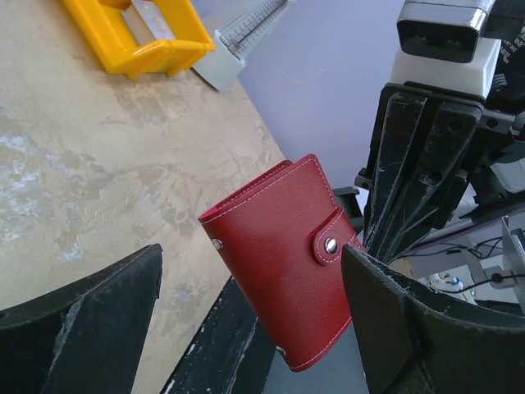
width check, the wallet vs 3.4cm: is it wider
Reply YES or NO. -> YES.
